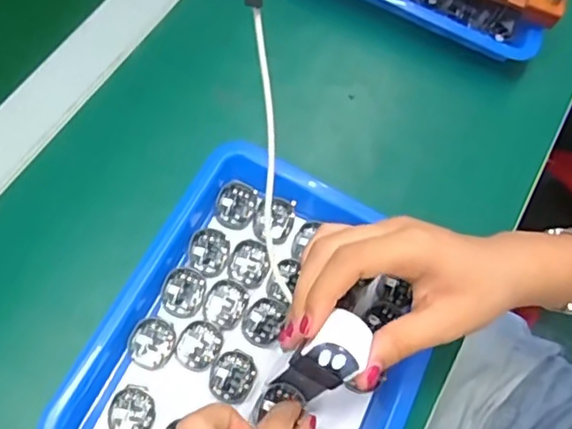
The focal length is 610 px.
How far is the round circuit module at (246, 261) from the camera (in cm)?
37.6
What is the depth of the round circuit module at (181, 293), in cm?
36.3
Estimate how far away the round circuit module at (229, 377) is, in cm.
35.0
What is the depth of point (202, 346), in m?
0.352
